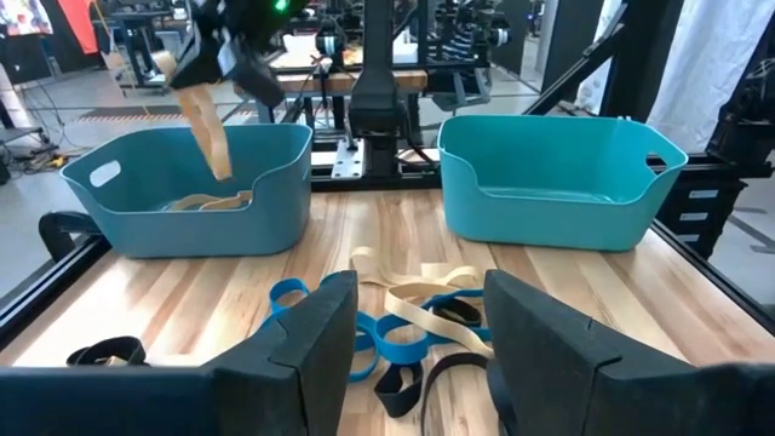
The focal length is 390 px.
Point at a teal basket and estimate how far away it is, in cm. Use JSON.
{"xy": [550, 182], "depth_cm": 62.4}
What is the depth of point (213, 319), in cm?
39.9
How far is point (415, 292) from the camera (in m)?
0.405
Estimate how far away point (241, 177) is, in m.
0.615
